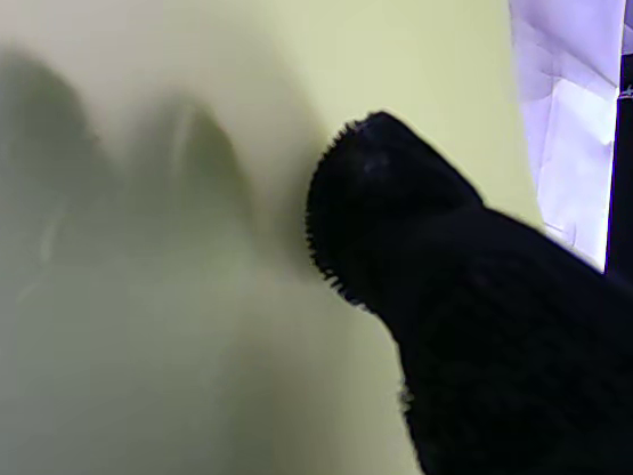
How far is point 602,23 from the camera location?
3.170 feet

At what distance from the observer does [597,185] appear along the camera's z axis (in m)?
0.931

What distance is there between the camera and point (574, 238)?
89.9 centimetres

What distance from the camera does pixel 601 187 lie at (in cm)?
93.8
